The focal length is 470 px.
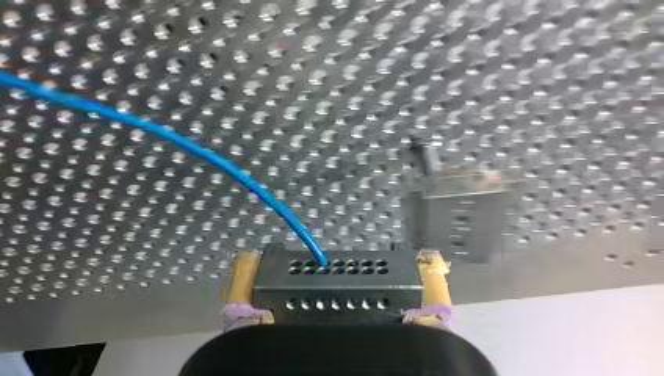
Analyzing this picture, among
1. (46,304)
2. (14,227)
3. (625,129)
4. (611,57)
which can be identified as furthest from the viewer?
(46,304)

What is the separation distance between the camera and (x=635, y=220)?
338 millimetres

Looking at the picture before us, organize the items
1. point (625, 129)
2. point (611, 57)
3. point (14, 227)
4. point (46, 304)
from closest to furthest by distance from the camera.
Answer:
point (611, 57)
point (625, 129)
point (14, 227)
point (46, 304)

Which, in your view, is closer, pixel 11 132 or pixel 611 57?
pixel 611 57

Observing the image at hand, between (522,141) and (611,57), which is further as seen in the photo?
(522,141)

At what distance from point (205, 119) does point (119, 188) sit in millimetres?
86

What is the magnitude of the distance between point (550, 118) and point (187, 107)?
0.223 meters

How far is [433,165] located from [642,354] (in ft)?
1.512

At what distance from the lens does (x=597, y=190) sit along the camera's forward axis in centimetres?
32.3

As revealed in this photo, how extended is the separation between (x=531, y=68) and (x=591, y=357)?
469 millimetres

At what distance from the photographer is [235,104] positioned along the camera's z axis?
0.288m

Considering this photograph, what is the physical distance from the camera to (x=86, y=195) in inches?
13.06

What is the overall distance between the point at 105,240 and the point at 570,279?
0.362 metres

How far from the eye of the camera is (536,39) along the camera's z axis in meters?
0.262

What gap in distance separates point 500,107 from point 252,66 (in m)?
0.150

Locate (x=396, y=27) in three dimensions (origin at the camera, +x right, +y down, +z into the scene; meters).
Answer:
(0.034, -0.095, 0.259)

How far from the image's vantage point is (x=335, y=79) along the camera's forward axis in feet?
0.908

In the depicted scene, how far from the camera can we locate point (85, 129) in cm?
29.8

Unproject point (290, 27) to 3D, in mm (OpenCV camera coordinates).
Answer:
(-24, -95, 259)

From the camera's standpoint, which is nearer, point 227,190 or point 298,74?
point 298,74

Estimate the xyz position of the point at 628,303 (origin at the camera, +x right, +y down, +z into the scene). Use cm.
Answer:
(37.0, 12.8, 59.4)

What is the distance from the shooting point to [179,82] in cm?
27.9

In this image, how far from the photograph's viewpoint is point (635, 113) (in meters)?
0.289
